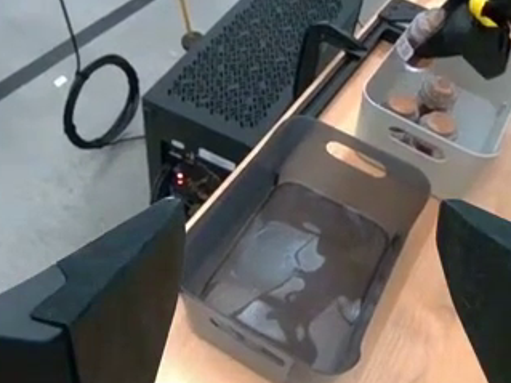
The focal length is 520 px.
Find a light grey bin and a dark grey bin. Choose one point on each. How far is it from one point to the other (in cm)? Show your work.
Light grey bin: at (458, 159), depth: about 47.1 cm
Dark grey bin: at (295, 241), depth: about 46.8 cm
Difference in the image plane: about 16.6 cm
Depth difference = 47.1 - 46.8 = 0.3 cm
Distance = sqrt(difference in the image plane^2 + depth difference^2) = sqrt(16.6^2 + 0.3^2) = 16.6 cm
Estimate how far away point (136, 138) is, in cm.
162.8
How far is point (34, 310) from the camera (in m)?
0.061
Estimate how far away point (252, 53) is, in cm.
107.4
